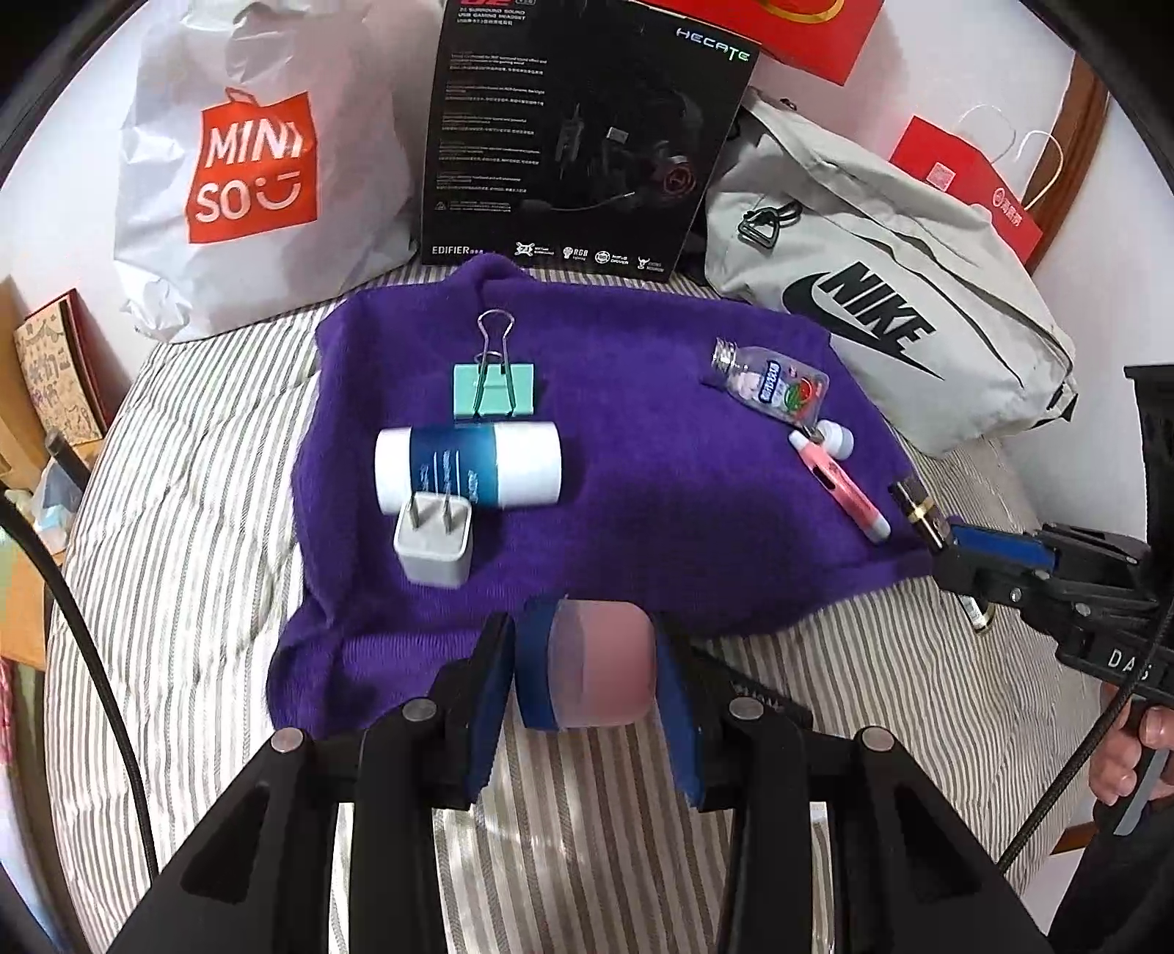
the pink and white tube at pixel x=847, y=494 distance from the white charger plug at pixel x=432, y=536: 231 mm
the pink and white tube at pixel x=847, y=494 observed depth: 239 mm
